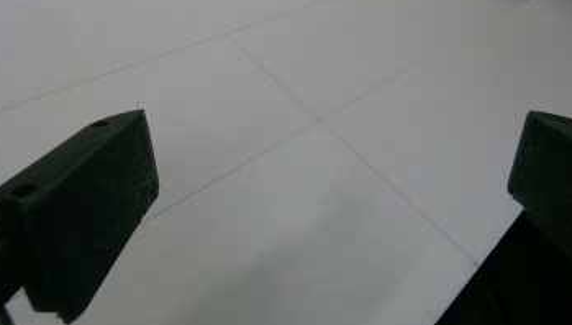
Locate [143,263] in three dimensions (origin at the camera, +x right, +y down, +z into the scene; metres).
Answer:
(-0.056, 0.040, 0.145)

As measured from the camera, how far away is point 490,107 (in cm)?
22.7

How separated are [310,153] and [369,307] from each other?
80 mm

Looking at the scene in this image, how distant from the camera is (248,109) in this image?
20.1 cm

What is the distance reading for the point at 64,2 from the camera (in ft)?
0.773

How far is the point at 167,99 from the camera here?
198 millimetres

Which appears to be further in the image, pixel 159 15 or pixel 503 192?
pixel 159 15

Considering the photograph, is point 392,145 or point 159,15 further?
point 159,15

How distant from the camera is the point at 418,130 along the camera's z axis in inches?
8.16

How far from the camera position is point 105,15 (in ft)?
0.764

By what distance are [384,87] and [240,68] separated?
0.303 ft

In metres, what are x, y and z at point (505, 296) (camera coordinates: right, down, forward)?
(0.098, 0.060, 0.153)

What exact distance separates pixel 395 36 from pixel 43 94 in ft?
0.746

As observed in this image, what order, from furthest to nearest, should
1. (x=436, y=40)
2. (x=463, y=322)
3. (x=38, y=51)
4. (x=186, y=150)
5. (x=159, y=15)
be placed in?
(x=436, y=40), (x=159, y=15), (x=38, y=51), (x=186, y=150), (x=463, y=322)

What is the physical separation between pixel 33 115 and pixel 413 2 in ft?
0.934

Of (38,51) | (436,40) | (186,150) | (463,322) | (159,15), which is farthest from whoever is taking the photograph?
(436,40)

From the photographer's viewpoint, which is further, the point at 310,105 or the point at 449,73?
the point at 449,73

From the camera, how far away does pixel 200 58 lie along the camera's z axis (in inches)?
8.70

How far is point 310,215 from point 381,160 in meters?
0.054

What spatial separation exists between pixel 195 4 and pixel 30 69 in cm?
11.1

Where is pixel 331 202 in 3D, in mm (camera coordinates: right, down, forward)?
(22, 19, 171)

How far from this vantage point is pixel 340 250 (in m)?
0.157

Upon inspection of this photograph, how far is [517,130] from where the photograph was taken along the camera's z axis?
21.8 centimetres
